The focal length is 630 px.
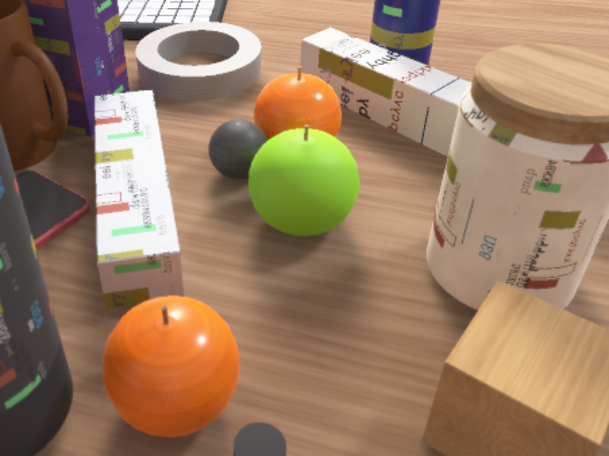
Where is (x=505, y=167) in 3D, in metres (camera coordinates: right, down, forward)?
(0.093, -0.029, 0.309)

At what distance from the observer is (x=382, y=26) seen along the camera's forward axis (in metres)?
0.53

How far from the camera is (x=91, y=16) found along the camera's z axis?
1.460 feet

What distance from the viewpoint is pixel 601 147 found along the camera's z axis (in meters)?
0.30

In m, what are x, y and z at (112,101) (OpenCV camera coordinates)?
(-0.144, -0.095, 0.458)

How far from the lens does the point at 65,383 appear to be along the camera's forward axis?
299mm

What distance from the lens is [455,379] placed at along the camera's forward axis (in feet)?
0.90

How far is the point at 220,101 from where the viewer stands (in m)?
0.54

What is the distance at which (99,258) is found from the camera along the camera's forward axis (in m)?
0.33

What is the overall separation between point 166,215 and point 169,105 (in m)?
0.20

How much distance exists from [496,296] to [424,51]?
0.30 meters

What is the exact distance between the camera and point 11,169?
22.7 cm

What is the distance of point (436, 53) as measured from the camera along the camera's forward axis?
623mm

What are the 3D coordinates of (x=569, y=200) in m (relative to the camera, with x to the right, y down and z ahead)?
(0.121, -0.013, 0.311)

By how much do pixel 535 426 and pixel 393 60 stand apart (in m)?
0.33

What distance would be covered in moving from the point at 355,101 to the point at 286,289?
21.1 cm
